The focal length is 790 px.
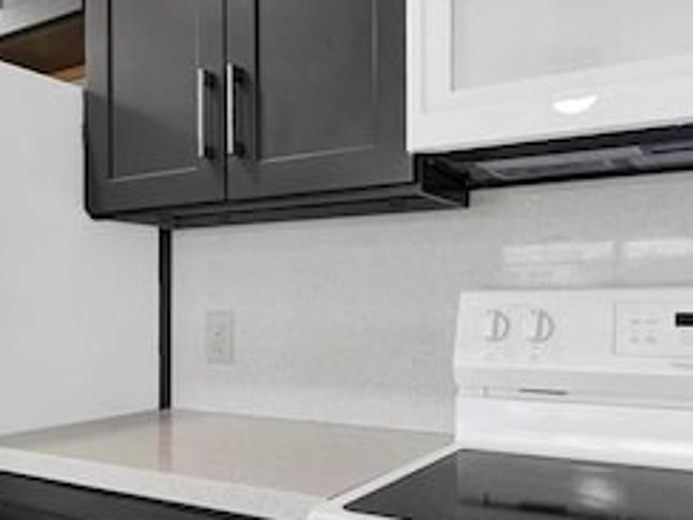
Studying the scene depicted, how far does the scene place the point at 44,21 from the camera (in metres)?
1.85

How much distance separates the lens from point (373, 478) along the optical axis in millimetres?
1245

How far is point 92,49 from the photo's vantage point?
1.75 meters

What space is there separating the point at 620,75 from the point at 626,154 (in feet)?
0.72

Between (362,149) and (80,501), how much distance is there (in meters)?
0.80

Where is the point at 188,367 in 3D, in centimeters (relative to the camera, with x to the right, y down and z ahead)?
(-42, 28, 198)

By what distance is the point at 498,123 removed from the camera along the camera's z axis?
4.24 ft

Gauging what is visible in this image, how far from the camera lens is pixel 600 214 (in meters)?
1.60

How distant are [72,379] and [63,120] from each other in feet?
1.90

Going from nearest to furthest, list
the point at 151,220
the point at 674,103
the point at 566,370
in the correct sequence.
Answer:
the point at 674,103, the point at 566,370, the point at 151,220

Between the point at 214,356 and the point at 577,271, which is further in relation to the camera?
the point at 214,356

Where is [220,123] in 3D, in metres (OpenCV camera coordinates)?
(-0.26, -0.27, 1.57)

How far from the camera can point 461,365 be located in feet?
5.06

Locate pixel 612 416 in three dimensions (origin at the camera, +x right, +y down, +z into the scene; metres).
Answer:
(0.43, 0.27, 1.42)

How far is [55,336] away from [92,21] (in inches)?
28.3

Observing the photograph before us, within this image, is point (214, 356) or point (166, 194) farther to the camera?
point (214, 356)

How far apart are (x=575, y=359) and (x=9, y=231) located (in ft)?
3.64

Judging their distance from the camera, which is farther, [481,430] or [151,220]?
[151,220]

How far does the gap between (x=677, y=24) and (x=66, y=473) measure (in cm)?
117

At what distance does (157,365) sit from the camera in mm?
1982

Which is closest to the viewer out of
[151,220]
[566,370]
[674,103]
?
[674,103]

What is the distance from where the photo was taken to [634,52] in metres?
1.22

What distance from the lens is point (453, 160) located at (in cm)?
146
